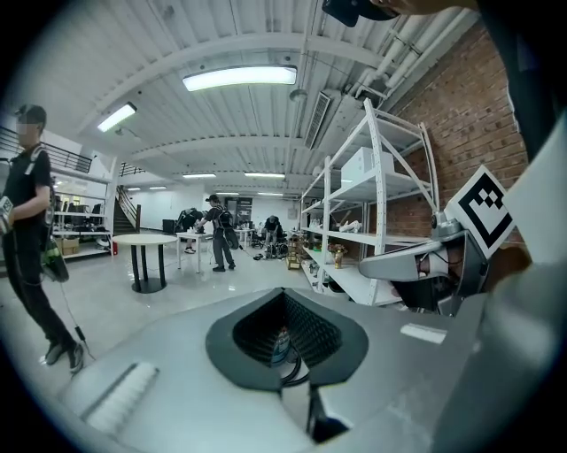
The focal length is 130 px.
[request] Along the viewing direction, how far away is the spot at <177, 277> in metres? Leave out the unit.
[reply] 1.94
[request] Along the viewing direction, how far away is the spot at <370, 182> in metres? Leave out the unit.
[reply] 0.84
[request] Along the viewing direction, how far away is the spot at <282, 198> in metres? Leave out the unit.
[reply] 5.79
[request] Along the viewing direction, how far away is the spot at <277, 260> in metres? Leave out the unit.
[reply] 3.84
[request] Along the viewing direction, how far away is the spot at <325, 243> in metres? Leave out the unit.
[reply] 1.58
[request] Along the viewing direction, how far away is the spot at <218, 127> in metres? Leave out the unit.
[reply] 2.18
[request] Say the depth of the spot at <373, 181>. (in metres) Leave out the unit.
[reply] 0.81
